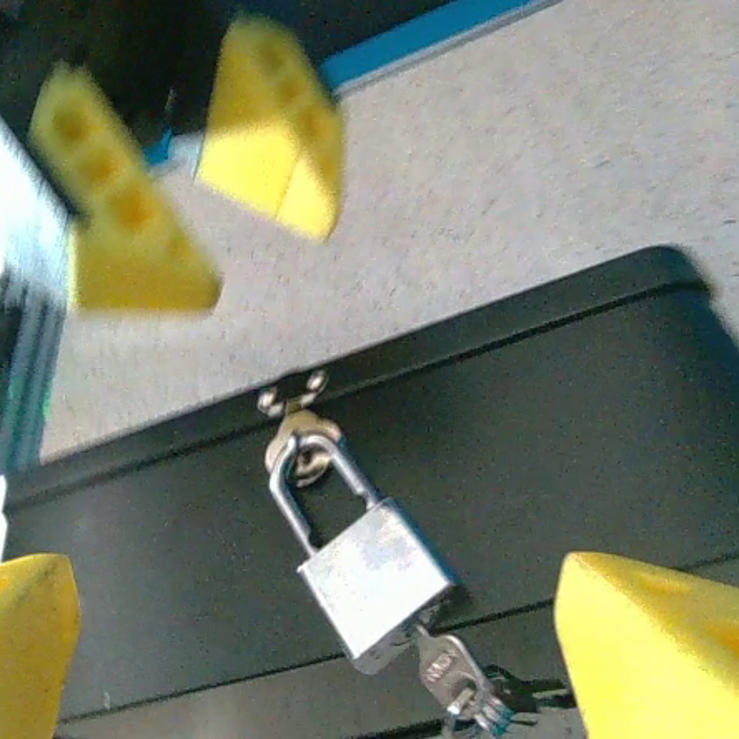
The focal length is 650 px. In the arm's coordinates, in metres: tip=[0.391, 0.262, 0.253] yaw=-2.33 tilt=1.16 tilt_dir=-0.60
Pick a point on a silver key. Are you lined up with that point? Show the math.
Silver key: at (453, 674)
Where the gripper would land, going straight down: (419, 684)
Gap right in the image ≈ 0.008 m
Gap up in the image ≈ 0.002 m
Image right, in the arm's axes = (cos(yaw), sin(yaw)) = (cos(-2.33), sin(-2.33)) = (-0.688, -0.725)
Image up, in the arm's axes = (-sin(yaw), cos(yaw)) = (0.725, -0.688)
Move = gap right × image right + gap up × image up = 0.008 × (-0.688, -0.725) + 0.002 × (0.725, -0.688) = (-0.004, -0.007) m
Goal = tip + move = (0.391, 0.262) + (-0.004, -0.007) = (0.387, 0.255) m
Distance to move = √((-0.004)² + (-0.007)²) = 0.008 m
Lined up (within 0.02 m)? 0.008 < 0.02, so yes
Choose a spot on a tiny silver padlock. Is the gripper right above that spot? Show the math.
Tiny silver padlock: at (373, 581)
Where the gripper would land, going straight down: (419, 684)
Gap right in the image ≈ -0.007 m
Gap up in the image ≈ 0.020 m
Image right, in the arm's axes = (cos(yaw), sin(yaw)) = (cos(-2.33), sin(-2.33)) = (-0.688, -0.725)
Image up, in the arm's axes = (-sin(yaw), cos(yaw)) = (0.725, -0.688)
Move = gap right × image right + gap up × image up = -0.007 × (-0.688, -0.725) + 0.020 × (0.725, -0.688) = (0.019, -0.009) m
Goal = tip + move = (0.391, 0.262) + (0.019, -0.009) = (0.410, 0.253) m
Distance to move = √(0.019² + (-0.009)²) = 0.021 m
Lined up (within 0.02 m)? 0.021 ≥ 0.02, so no
